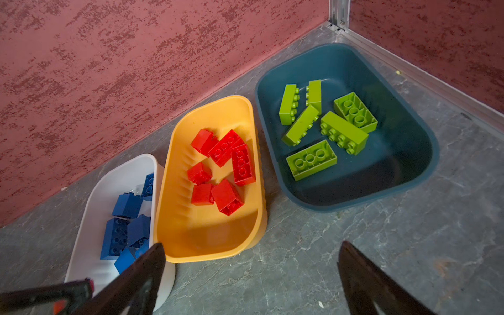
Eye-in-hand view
- If the goal is to get the lime green brick near 349,137 farther from the photo's vertical midline, should I tap its right or left side?
= left
- Where should a robot be, left or right of the lime oblong brick near 350,108, to push it away from the side edge of the picture it's nearest?
= right
